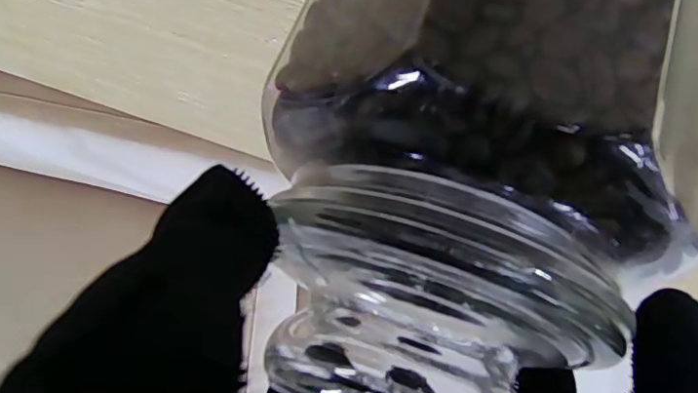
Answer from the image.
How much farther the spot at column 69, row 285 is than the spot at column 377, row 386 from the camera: 35 cm.
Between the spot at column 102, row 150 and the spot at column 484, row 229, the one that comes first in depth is the spot at column 484, row 229.
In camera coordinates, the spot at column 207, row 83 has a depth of 42 cm.
